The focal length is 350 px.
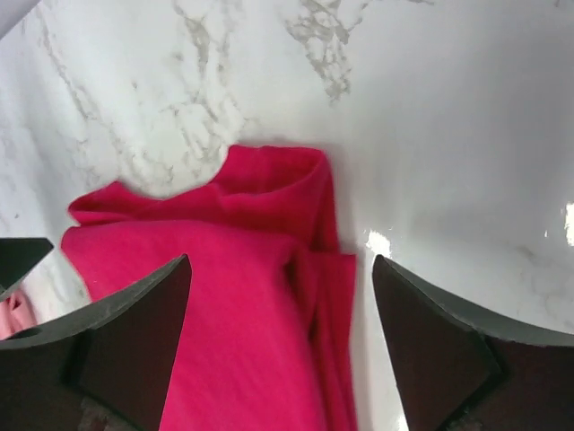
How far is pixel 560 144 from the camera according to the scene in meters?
0.13

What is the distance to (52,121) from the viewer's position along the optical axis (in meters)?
0.32

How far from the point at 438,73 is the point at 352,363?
158 mm

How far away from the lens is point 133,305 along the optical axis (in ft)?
0.31

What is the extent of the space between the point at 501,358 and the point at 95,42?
1.008 ft

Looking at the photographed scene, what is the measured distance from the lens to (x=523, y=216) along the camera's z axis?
13.8 centimetres

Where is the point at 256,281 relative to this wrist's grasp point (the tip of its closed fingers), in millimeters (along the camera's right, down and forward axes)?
(-12, 11, 20)

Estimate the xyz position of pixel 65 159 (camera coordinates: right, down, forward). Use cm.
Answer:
(-20.7, -5.3, 32.6)

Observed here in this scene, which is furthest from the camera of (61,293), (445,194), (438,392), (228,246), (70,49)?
(61,293)

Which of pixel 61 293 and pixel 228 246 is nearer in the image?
pixel 228 246

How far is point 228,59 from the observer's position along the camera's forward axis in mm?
197

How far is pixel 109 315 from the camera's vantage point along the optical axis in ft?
0.28

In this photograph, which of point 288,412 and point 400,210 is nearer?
point 400,210

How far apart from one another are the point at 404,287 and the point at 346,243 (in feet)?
0.24

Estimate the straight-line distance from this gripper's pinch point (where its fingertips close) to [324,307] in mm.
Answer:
48

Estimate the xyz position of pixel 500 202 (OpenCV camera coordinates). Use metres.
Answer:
(0.087, -0.006, 0.141)

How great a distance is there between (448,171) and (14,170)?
17.89 inches

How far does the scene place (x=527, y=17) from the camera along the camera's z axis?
0.12 metres

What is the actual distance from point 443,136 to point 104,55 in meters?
0.24

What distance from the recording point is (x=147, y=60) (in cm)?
23.2

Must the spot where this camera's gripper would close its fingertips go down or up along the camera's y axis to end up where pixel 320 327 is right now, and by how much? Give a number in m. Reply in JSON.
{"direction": "down", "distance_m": 0.037}

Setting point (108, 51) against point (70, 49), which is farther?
point (70, 49)

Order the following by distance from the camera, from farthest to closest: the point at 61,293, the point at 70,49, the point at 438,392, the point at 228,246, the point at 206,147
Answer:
the point at 61,293, the point at 70,49, the point at 206,147, the point at 228,246, the point at 438,392

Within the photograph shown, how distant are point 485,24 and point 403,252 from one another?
0.10 metres

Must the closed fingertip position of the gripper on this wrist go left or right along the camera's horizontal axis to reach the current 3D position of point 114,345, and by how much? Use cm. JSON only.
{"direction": "left", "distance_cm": 3.9}

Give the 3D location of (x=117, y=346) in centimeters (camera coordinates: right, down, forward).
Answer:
(-4.1, 3.1, 8.4)

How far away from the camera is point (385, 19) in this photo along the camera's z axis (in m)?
0.15
